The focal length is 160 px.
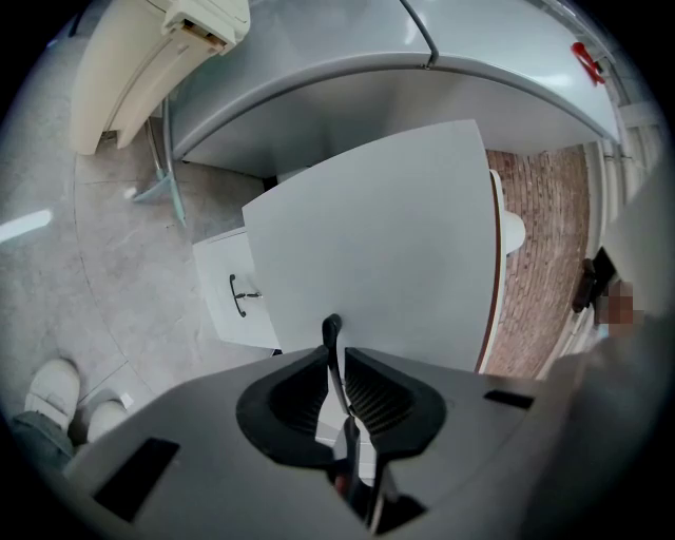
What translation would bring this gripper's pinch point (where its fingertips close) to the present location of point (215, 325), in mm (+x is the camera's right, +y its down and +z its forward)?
(-401, 130, 316)

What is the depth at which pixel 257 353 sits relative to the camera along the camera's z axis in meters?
0.60

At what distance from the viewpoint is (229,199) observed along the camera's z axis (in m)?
0.54

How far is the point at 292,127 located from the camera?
35.7cm

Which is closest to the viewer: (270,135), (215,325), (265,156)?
(270,135)

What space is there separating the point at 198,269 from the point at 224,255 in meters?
0.14

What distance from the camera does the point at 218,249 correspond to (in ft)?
1.16

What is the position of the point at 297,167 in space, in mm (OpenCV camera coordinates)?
(-196, -502, 700)

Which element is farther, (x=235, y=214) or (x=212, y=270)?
(x=235, y=214)

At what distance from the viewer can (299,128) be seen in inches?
14.56

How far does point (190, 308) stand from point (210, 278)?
110mm

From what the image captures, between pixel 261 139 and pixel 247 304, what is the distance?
0.48m

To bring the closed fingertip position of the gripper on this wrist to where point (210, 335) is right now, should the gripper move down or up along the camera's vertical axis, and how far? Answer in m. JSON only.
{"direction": "down", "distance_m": 0.160}

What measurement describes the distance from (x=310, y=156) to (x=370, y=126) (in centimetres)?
29.8

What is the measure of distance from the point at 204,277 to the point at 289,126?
19.76 inches

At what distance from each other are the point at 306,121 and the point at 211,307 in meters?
0.61

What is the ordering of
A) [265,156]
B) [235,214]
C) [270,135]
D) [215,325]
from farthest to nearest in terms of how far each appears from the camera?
[235,214]
[265,156]
[215,325]
[270,135]

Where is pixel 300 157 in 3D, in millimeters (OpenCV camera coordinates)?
(-159, -470, 588)

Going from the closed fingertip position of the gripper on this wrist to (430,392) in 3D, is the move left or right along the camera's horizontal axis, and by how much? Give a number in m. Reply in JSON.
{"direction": "right", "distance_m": 0.029}

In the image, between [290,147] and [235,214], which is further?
[235,214]

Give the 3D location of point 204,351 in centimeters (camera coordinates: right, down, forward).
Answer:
(-40.8, 25.5, 37.1)

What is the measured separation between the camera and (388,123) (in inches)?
15.55

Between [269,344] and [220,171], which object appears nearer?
[269,344]

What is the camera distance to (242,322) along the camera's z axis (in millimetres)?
389

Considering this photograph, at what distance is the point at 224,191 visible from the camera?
0.51 metres

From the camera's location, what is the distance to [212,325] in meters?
0.42

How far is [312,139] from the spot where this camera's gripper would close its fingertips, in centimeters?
61.1
